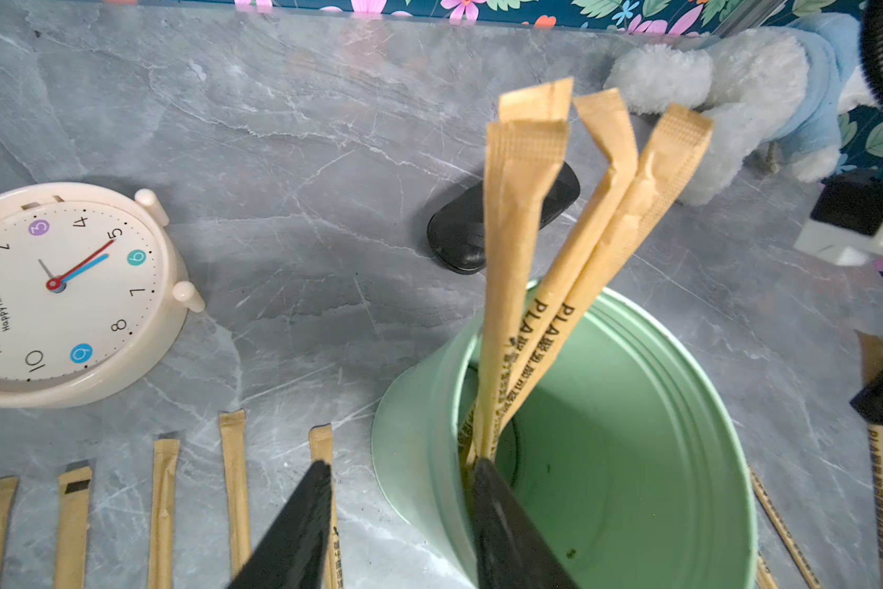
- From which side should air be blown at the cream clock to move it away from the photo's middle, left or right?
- right
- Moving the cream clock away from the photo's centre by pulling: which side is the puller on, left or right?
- left
